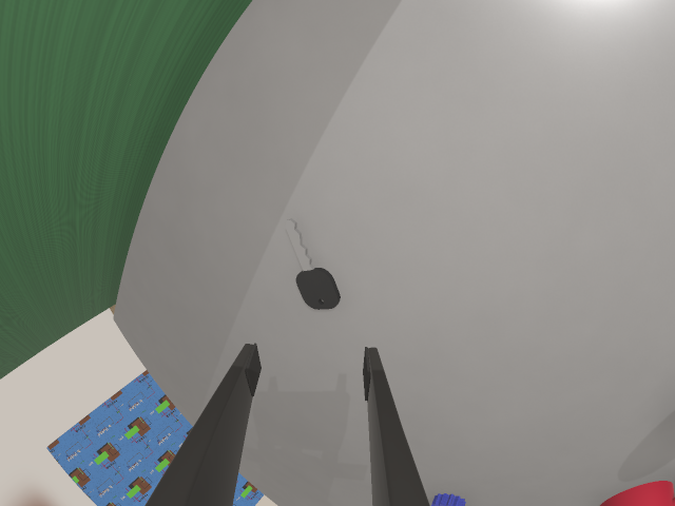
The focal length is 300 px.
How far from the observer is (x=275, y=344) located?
225 millimetres

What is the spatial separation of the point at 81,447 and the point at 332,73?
1.400m

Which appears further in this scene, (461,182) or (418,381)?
(418,381)

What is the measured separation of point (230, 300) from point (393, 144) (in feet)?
0.582

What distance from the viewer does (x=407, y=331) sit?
15.9 cm

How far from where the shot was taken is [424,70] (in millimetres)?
103

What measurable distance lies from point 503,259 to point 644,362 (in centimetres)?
10.8

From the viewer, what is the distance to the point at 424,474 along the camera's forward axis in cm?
21.3

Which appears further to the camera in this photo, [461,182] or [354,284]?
[354,284]

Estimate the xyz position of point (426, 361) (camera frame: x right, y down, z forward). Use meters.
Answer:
(0.051, 0.062, 0.161)

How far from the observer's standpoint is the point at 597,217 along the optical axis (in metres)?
0.090

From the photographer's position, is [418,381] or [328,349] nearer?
[418,381]

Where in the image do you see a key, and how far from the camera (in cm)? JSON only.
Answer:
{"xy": [311, 276], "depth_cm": 17.2}

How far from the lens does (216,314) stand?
25.4cm

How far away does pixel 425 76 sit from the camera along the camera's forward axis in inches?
4.09

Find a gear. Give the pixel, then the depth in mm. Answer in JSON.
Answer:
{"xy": [447, 500], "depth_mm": 207}

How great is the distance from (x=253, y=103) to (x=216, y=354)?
0.828ft

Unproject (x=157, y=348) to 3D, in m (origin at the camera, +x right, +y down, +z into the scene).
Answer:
(-0.290, 0.154, 0.412)

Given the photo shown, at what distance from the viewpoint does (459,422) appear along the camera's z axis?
0.168m
